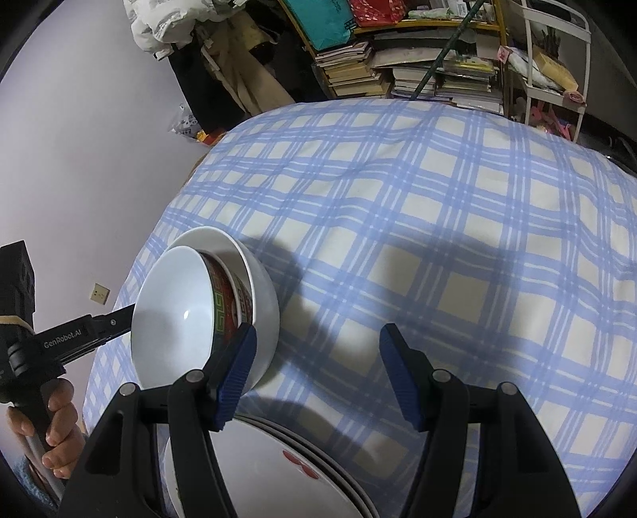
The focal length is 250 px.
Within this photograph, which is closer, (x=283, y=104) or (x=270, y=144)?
(x=270, y=144)

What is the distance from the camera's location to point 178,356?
0.558 ft

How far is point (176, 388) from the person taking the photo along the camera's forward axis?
64mm

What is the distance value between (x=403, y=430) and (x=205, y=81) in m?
1.07

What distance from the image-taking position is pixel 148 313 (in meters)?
0.17

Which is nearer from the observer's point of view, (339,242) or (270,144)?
(339,242)

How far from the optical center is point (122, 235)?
867 millimetres

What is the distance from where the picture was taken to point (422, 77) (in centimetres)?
59.9

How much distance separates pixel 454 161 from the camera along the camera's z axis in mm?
177

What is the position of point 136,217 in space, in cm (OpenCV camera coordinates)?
(-84.2, -21.7, 90.1)

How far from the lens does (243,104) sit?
82.4 centimetres

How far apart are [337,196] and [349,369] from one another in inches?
5.55

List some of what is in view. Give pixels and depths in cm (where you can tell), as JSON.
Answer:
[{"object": "white wire rack", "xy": [553, 59]}, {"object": "red-and-green patterned bowl", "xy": [225, 297], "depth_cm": 13.7}]

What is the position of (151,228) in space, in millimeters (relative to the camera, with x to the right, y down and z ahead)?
(-804, -173, 979)

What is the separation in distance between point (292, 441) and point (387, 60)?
3.200 feet

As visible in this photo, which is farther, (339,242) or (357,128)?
(357,128)

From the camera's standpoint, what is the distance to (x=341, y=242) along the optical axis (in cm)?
18.3

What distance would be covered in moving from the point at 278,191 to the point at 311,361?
174mm
